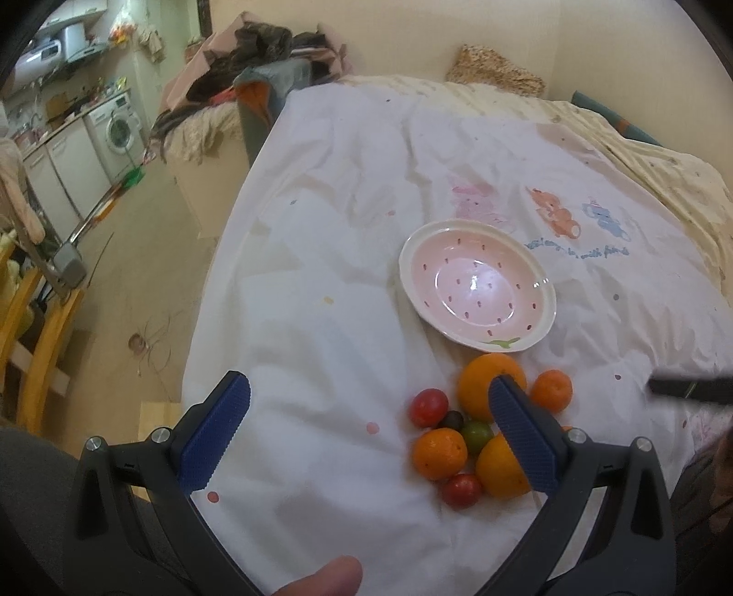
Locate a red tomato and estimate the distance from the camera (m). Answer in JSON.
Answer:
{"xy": [428, 407], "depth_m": 0.210}

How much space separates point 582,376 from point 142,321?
1260 mm

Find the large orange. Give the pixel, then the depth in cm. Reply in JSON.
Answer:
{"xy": [481, 378], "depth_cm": 21.5}

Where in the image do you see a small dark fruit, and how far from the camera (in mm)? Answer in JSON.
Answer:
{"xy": [453, 420], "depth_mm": 216}

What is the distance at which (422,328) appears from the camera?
0.277 metres

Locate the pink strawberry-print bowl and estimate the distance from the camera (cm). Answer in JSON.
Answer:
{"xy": [547, 316], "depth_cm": 28.0}

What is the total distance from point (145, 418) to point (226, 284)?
546 millimetres

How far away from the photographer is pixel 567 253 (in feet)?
1.185

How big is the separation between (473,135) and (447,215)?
1.256 ft

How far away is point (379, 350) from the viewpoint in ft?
0.835

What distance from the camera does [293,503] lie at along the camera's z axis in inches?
6.35

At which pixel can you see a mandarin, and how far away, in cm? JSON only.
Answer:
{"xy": [552, 390], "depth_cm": 21.6}

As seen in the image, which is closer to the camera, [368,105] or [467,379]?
[467,379]

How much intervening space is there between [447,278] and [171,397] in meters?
0.860

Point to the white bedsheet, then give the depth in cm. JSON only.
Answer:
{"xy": [330, 256], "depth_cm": 31.7}

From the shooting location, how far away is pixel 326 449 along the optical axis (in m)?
0.193

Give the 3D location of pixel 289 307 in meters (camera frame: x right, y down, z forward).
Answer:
(-0.075, 0.013, 0.265)

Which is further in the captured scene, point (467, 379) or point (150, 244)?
point (150, 244)

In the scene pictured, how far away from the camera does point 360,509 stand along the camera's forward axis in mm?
164

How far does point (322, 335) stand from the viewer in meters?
0.248

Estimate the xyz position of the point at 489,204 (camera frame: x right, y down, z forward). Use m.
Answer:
(0.206, -0.153, 0.434)

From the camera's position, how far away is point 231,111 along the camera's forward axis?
0.552 m

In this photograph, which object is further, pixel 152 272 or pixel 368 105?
pixel 152 272
